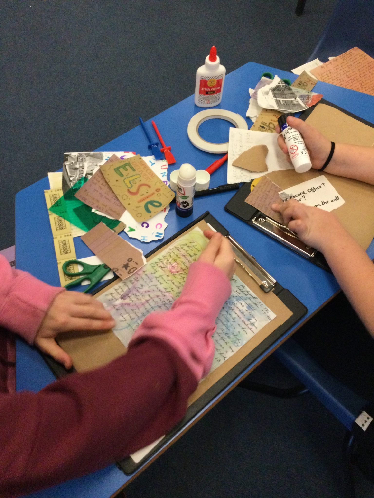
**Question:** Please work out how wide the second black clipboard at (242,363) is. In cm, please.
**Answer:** 20.9 cm.

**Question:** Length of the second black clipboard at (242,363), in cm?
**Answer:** 32.0 cm.

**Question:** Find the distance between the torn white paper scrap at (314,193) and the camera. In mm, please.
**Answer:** 616 mm.

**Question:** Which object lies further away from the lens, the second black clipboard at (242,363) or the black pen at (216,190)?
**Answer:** The black pen.

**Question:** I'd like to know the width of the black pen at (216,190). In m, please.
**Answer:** 0.011 m.

